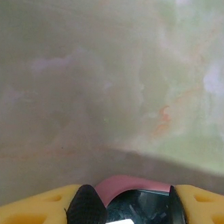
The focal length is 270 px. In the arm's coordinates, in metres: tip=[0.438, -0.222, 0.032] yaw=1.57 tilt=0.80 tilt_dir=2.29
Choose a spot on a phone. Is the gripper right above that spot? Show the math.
Phone: at (133, 223)
Spot straight below the gripper: (119, 177)
Error right in the picture: about 0.005 m
Error up in the picture: about -0.018 m
Picture right, in the arm's axes = (cos(yaw), sin(yaw)) = (cos(1.57), sin(1.57)) = (0.001, 1.000)
Picture up, in the arm's axes = (-sin(yaw), cos(yaw)) = (-1.000, 0.001)
Move = error right * picture right + error up * picture up = 0.005 * (0.001, 1.000) + (-0.018) * (-1.000, 0.001) = (0.018, 0.005) m
Goal = tip + move = (0.438, -0.222) + (0.018, 0.005) = (0.456, -0.217) m
Length of the move = sqrt(0.018^2 + 0.005^2) = 0.019 m
Lined up (within 0.02 m)? 0.019 < 0.02, so yes
